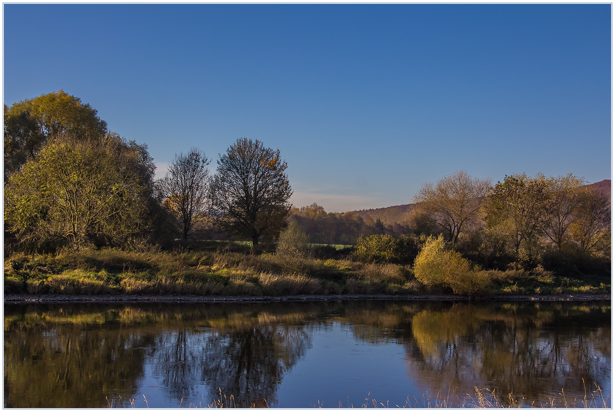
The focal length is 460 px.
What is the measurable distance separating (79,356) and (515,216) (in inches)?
1592

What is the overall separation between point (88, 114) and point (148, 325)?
27.5 meters

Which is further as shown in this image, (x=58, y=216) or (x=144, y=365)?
(x=58, y=216)

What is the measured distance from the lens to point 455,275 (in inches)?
1265

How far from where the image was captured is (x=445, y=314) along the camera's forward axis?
25297mm

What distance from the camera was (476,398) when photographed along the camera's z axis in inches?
437

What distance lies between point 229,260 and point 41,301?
12189 millimetres

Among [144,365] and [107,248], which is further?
[107,248]

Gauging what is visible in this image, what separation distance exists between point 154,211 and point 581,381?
32.0 m

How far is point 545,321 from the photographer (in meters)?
24.1

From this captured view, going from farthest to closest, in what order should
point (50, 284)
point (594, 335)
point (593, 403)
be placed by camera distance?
point (50, 284), point (594, 335), point (593, 403)

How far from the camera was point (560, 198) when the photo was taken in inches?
1818

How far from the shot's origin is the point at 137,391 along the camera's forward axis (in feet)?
35.2

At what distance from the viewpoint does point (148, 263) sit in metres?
28.6

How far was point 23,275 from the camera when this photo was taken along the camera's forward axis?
24234 millimetres

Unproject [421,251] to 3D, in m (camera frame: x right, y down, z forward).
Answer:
(9.02, 3.59, 36.16)

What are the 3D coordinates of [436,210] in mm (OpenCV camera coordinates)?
(13691, 468, 48500)

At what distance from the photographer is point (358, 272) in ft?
113

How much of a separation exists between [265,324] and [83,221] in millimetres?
16073

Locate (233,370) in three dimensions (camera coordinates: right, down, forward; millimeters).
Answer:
(-2082, 4655, 12891)

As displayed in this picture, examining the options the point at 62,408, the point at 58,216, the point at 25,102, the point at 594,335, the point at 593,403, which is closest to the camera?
the point at 62,408

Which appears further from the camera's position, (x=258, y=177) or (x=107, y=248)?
(x=258, y=177)

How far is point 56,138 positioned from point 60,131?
636cm
